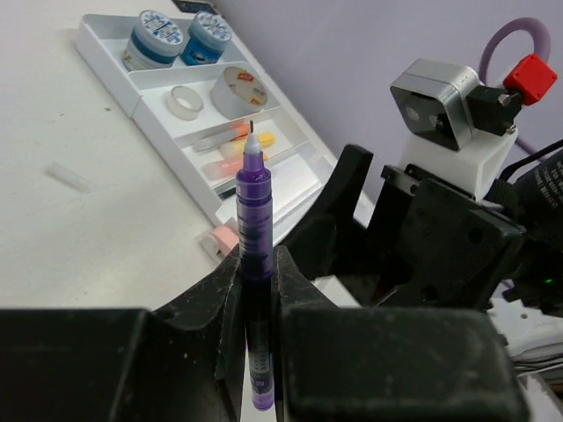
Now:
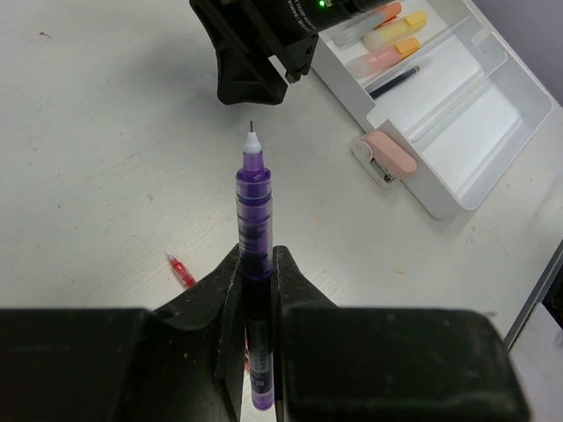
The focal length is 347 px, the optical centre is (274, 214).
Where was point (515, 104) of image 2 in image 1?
hidden
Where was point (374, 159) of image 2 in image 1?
[220, 251]
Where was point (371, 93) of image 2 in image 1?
[221, 194]
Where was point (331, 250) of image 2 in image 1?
hidden
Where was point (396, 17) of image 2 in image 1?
[248, 134]
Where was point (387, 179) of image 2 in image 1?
hidden
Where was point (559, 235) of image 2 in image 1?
hidden
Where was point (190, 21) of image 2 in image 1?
[49, 114]
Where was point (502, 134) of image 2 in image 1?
hidden
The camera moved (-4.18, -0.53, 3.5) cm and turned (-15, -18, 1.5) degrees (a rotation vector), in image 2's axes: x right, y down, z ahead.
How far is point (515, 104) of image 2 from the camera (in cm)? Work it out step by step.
Same point in image 1: hidden, so can't triangulate
Estimated depth ~ 50.5 cm
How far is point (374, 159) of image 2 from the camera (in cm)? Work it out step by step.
Same point in image 1: (220, 251)
Lens distortion: small
Corrected for the turn = (220, 251) rotated by (15, 18, -1.5) degrees = (330, 159)
Shift in x = 330 - 374 = -44 px
Pixels from centre = 330 - 274 = 56 px
Depth = (focal length * move right - pixels from centre * move ahead) / shift = (347 * (-4.18) - 56 * 3.5) / (-44) = (-1450.46 - 196) / (-44) = -1646.46 / (-44) = 37.4 cm
